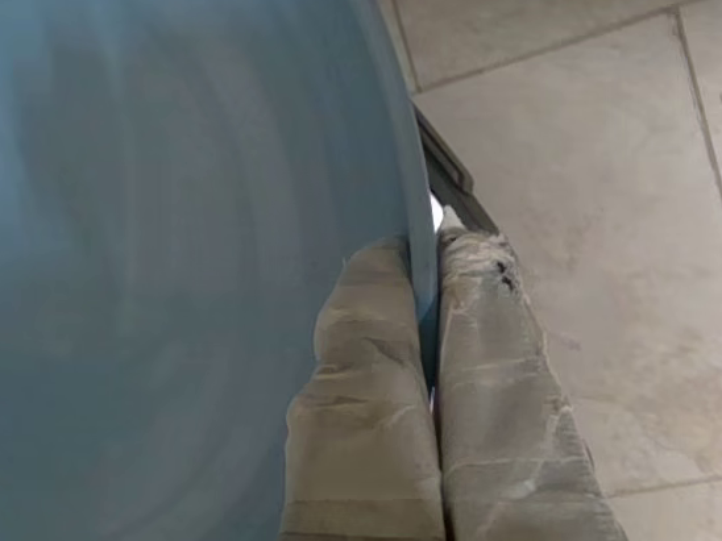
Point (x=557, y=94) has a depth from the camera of 23.9 inches.
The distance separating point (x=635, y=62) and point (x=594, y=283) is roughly 6.1 inches.
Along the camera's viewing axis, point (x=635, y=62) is 23.2 inches out.
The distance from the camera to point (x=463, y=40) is 24.4 inches.
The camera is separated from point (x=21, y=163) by 6.8 inches.
